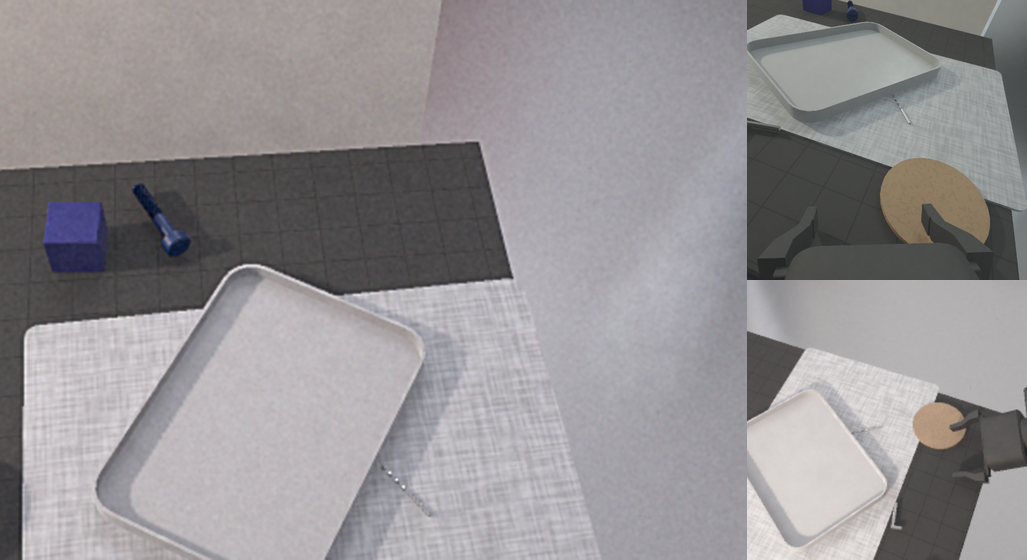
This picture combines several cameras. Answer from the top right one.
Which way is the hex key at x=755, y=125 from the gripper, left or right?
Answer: left
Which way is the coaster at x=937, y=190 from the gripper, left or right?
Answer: right
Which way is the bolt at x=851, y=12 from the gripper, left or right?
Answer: left
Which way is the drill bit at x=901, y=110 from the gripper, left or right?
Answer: right
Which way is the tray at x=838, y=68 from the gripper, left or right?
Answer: left
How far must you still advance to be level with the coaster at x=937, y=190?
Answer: 3.1cm
